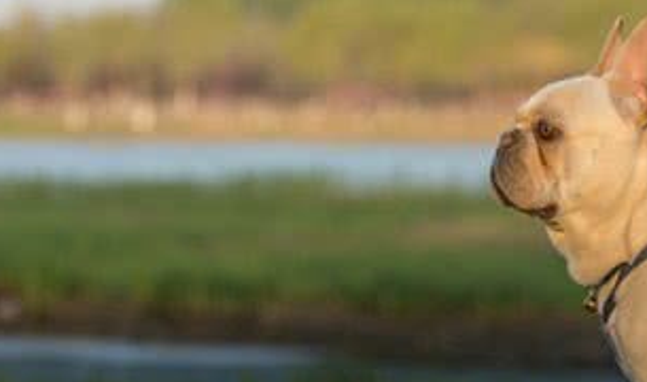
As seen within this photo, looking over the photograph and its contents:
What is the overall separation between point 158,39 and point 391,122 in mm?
5290

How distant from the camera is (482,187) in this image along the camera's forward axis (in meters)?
22.2

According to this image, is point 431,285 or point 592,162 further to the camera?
point 431,285

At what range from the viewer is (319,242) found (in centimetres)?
1701

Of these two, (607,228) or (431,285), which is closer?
(607,228)

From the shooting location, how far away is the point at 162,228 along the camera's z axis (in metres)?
18.3

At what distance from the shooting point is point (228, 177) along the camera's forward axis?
22.9 meters

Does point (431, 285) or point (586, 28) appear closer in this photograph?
point (431, 285)

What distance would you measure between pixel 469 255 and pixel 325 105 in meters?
19.6

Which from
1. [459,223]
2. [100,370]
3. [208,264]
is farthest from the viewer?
[459,223]

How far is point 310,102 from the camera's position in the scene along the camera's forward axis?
35416mm

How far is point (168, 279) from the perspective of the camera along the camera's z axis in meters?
14.1

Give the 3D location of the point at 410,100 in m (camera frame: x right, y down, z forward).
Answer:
(1.73, -1.79, 35.89)

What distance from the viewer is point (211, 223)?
18.4 m

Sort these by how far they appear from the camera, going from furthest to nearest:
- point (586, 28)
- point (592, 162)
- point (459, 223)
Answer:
1. point (586, 28)
2. point (459, 223)
3. point (592, 162)

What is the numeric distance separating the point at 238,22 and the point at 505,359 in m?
24.8

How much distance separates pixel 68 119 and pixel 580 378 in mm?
25574

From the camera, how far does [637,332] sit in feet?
12.5

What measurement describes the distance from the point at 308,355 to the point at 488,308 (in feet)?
4.66

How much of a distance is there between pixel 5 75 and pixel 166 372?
2645 cm

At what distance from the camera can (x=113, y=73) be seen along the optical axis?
36893 mm

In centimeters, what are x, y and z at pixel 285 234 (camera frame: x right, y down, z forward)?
(-37, 42, 1753)

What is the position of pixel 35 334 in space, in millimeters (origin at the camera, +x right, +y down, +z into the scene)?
(-2218, 1101, 13877)
